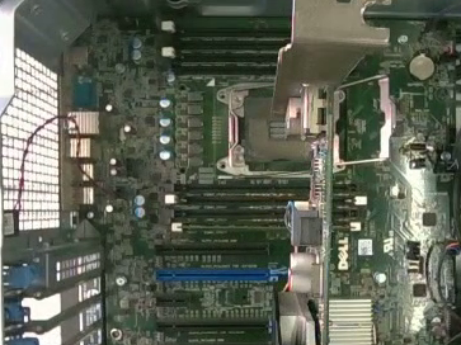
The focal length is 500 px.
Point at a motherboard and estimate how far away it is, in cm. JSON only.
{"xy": [200, 187], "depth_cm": 39.9}
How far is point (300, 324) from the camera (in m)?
0.14
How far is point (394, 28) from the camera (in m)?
0.40
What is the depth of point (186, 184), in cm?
39.6
